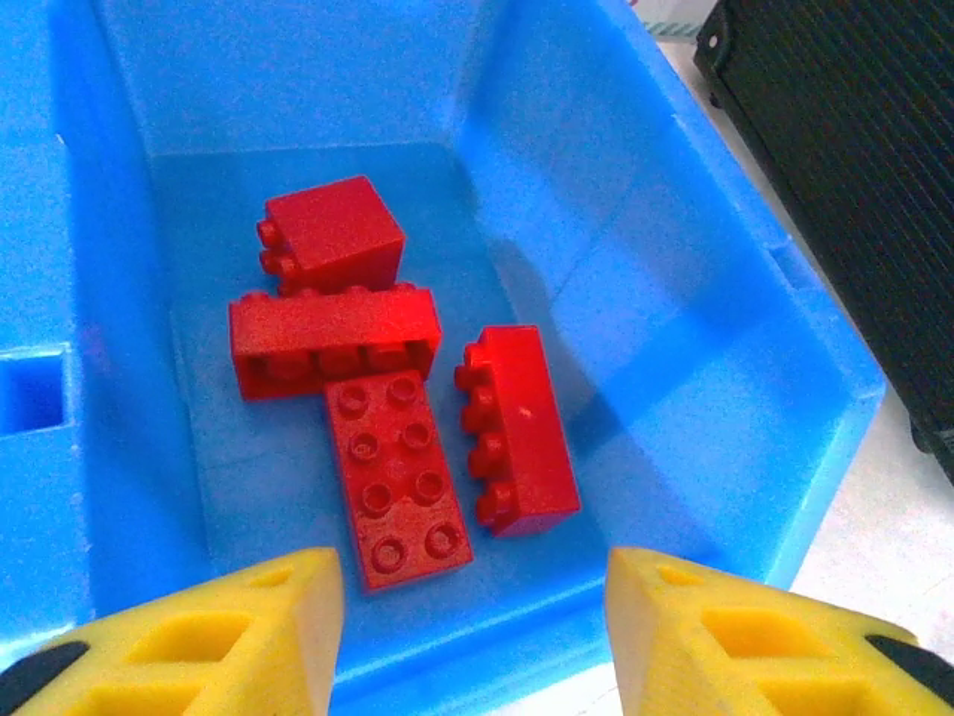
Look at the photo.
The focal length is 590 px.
Up or down relative to the camera picture to get the arm pointing at the black case at (851, 149)?
=> up
For the next grasp on the black case at (851, 149), shift left or shift right?
=> right
How far past the fingertips, in the pointing direction, is the black case at (851, 149)? Measure in m. Round it.
=> approximately 0.22 metres
